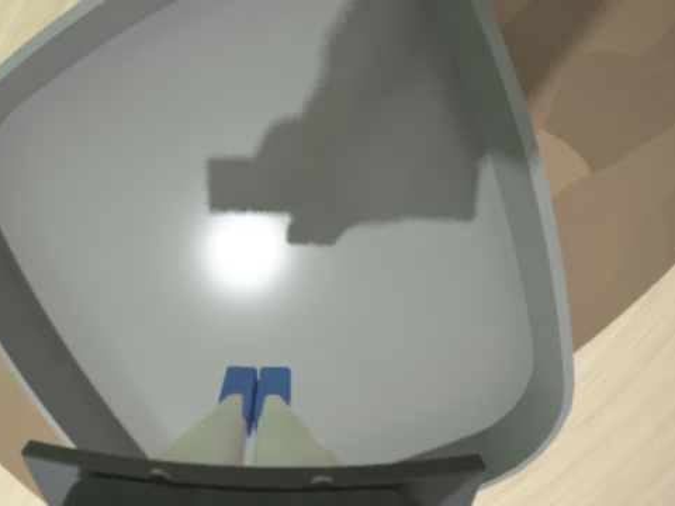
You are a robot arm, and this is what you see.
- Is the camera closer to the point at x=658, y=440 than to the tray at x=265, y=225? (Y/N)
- N
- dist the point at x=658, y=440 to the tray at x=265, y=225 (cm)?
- 37.9 centimeters
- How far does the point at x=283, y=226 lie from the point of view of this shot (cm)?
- 18.9 centimeters
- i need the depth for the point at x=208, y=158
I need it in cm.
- 17.7 centimeters
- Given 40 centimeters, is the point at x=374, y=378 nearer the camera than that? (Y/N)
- Y
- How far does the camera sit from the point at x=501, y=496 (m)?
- 0.270 meters
